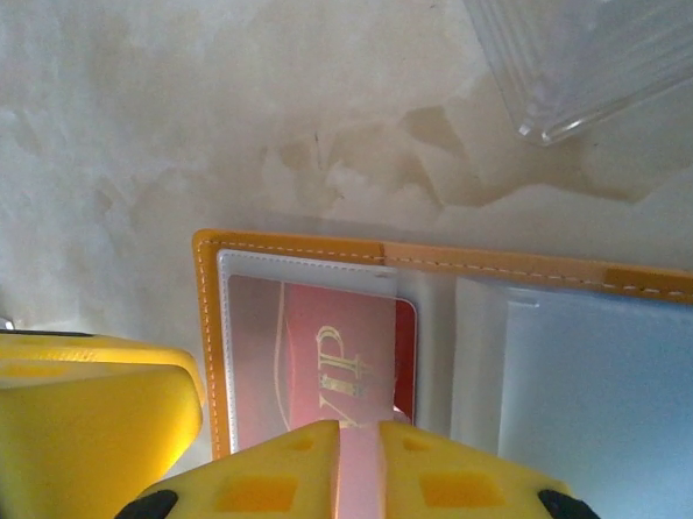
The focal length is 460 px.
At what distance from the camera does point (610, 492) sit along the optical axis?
74 millimetres

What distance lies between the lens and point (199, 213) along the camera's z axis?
0.140 meters

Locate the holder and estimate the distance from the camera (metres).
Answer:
(205,335), 0.134 metres

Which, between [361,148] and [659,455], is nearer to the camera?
[659,455]

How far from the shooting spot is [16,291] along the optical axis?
23.6 centimetres

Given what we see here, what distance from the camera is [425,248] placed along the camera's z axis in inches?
3.79

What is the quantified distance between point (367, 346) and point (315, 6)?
78 mm

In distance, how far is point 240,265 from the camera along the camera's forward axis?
12.2 centimetres

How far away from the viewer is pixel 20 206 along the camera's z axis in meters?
0.216

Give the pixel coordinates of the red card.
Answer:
[345,347]

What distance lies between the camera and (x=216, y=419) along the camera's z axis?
0.139 meters

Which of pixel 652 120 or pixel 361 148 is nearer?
pixel 652 120

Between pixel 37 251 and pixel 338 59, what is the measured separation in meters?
0.184

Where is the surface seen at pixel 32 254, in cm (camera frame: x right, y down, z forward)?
(-14.8, -0.2, 21.7)

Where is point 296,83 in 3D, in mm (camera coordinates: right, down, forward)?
(-12, -42, 111)

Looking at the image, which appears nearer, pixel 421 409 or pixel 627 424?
pixel 627 424

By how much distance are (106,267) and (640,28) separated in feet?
0.591

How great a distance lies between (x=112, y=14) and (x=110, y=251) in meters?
0.082

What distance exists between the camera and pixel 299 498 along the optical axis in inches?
2.44
